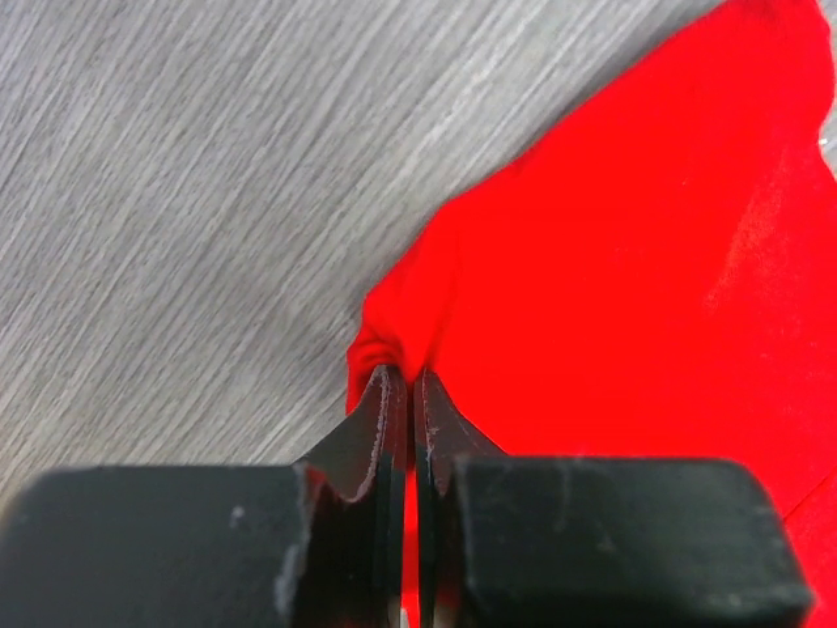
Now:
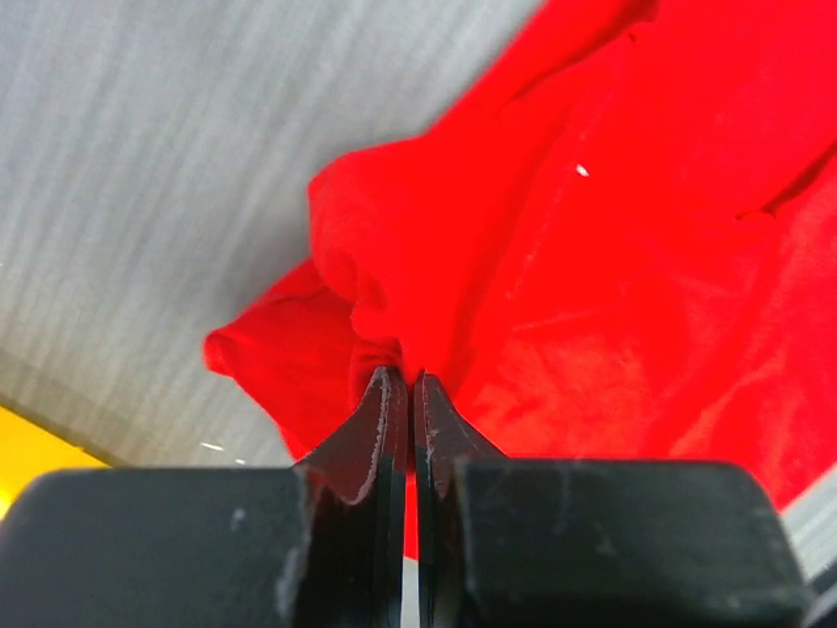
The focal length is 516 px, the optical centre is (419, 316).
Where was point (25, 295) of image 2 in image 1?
out of view
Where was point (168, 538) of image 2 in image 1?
on the gripper
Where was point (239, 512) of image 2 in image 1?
on the gripper
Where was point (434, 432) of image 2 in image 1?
on the gripper
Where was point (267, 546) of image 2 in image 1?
on the gripper
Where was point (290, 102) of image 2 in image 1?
hidden
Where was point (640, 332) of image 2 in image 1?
out of view
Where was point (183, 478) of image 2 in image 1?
on the gripper
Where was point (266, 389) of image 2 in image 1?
out of view
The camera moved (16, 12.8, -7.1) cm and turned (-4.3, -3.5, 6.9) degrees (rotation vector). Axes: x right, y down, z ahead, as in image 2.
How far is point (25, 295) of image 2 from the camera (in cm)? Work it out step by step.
Match in image 1: out of view, so can't triangulate
Depth ~ 26.8 cm
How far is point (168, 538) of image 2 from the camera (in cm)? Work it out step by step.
Match in image 1: it moves with the camera, so can't triangulate
Depth ~ 3.1 cm
